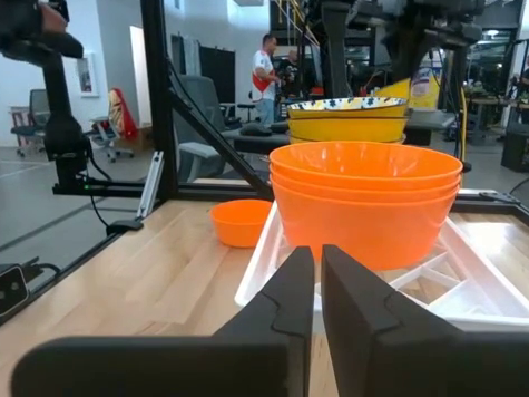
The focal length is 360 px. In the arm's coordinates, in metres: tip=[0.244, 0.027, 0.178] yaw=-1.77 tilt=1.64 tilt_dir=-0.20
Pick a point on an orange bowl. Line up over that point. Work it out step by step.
Orange bowl: at (387, 233)
Where the gripper would land: below the picture
Offset right in the picture ≈ 0.043 m
Offset up in the picture ≈ 0.072 m
Picture right, in the arm's axes = (cos(yaw), sin(yaw)) = (cos(-1.77), sin(-1.77)) = (-0.198, -0.980)
Picture up, in the arm's axes = (-sin(yaw), cos(yaw)) = (0.980, -0.198)
Move = offset right × picture right + offset up × picture up = 0.043 × (-0.198, -0.980) + 0.072 × (0.980, -0.198) = (0.062, -0.056) m
Goal = tip + move = (0.244, 0.027) + (0.062, -0.056) = (0.306, -0.029) m
Length of the move = √(0.062² + (-0.056)²) = 0.084 m
Lined up before moving (within 0.02 m)? 0.084 ≥ 0.02, so no
